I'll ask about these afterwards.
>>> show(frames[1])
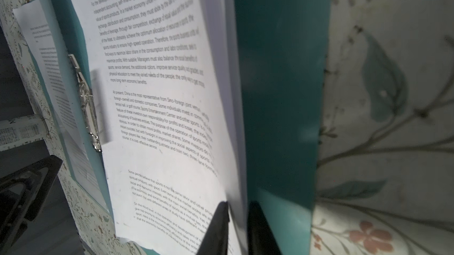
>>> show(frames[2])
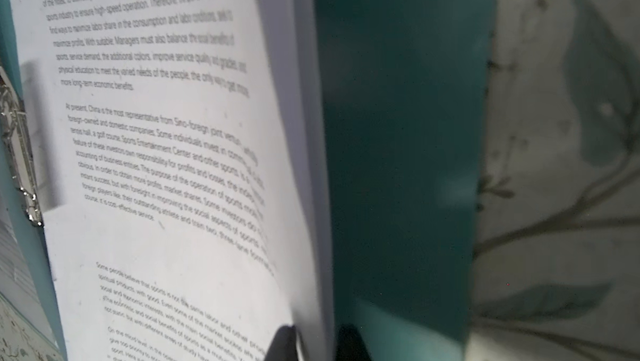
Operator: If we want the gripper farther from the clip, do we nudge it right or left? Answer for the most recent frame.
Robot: right
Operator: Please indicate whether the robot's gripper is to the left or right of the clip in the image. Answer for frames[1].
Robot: right
